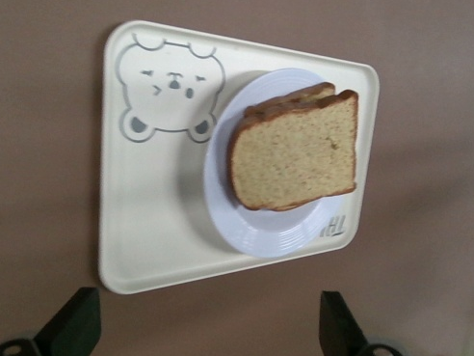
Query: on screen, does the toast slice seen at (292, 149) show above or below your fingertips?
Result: Above.
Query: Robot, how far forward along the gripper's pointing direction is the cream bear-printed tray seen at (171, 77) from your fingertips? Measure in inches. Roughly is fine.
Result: Roughly 9 inches.
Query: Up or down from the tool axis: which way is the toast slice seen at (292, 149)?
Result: Up.
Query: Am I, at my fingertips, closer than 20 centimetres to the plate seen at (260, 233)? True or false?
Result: False.
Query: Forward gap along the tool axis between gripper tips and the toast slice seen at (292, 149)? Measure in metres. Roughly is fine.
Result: Roughly 0.22 metres.
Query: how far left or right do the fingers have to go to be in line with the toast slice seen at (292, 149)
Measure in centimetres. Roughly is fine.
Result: 7 centimetres right.
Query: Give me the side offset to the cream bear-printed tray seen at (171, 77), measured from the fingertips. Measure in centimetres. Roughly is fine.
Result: 5 centimetres left.
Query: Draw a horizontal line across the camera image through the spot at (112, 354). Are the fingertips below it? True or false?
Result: False.
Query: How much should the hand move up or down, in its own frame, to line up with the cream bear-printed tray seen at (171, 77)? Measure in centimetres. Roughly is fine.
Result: 13 centimetres up.
